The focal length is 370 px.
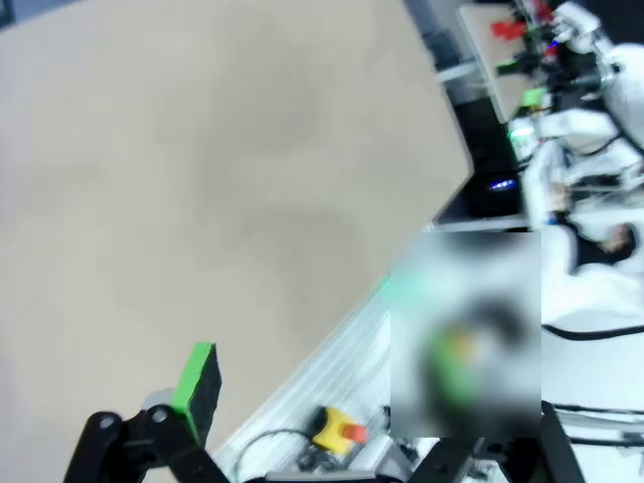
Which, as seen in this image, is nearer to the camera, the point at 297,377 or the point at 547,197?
the point at 297,377

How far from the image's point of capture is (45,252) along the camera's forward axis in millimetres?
297

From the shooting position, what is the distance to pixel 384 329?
2.862 feet

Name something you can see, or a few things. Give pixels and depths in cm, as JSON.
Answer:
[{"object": "yellow-and-red button box", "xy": [337, 431], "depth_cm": 66.3}]

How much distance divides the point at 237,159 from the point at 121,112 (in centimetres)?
16.4

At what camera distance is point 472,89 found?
196.8 centimetres

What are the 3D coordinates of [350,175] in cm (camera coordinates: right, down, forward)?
(5.0, -12.0, 60.4)

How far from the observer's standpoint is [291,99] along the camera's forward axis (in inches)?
20.56

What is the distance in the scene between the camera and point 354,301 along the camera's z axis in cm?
59.8

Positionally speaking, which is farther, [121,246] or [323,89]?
[323,89]

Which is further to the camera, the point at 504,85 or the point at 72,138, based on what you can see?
the point at 504,85

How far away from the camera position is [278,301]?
49.6 centimetres

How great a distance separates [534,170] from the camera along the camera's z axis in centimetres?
189.1

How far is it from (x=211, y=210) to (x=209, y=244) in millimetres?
41

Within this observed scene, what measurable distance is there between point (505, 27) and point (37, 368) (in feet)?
9.742

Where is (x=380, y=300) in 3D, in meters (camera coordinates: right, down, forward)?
(0.144, 0.128, 0.864)

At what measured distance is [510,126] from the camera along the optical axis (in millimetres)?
1750

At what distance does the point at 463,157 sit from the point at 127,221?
847mm
